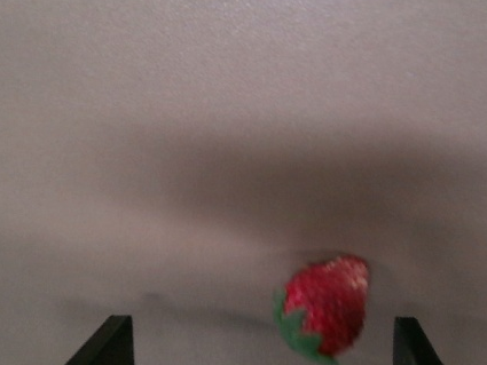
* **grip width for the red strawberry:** 0.031 metres
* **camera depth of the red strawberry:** 0.143 metres
